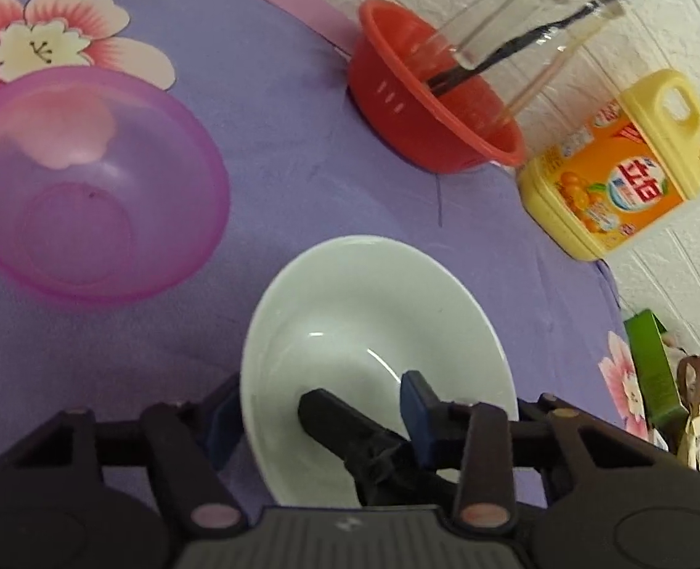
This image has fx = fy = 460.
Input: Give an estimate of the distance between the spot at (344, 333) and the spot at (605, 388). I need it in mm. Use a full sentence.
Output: Going straight from the spot at (344, 333) to the spot at (605, 388) covers 341 mm.
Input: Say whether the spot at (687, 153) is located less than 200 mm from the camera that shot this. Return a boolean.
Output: False
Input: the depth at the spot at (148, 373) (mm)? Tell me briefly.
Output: The spot at (148, 373) is at a depth of 155 mm.
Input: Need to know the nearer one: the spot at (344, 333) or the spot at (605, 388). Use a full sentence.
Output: Checking the spot at (344, 333) against the spot at (605, 388), the one with less depth is the spot at (344, 333).
